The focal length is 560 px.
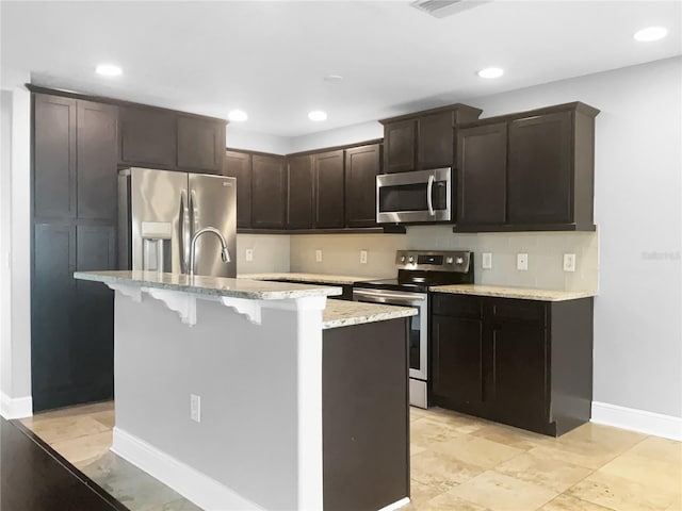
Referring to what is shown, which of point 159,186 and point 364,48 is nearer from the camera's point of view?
point 364,48

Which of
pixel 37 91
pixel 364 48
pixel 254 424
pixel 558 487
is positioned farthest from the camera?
pixel 37 91

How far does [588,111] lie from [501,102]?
0.75 meters

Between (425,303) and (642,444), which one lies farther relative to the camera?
(425,303)

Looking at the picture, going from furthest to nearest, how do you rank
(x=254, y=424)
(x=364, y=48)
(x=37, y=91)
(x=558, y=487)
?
1. (x=37, y=91)
2. (x=364, y=48)
3. (x=558, y=487)
4. (x=254, y=424)

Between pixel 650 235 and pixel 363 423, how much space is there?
237cm

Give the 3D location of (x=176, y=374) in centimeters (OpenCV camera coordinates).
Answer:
(-82, 59, 282)

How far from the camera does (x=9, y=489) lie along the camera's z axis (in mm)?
2682

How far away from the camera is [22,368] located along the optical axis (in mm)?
3932

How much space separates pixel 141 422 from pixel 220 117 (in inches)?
112

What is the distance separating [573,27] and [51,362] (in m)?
3.99

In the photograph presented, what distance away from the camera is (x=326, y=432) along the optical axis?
2.21 m

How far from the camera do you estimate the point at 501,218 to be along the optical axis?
3.94 meters

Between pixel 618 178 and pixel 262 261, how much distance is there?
140 inches

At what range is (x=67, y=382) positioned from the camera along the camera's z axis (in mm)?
4105

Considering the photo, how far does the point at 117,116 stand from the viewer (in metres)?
4.31

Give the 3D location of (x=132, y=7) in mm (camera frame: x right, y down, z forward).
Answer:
(-1008, -1198, 2725)

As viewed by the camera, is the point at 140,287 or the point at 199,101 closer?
the point at 140,287

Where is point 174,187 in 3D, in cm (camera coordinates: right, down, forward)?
(-129, -53, 437)

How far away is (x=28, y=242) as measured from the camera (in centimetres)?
393

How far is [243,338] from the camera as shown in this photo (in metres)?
2.36

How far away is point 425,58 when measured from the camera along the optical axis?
3445mm

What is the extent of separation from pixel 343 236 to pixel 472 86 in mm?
2122
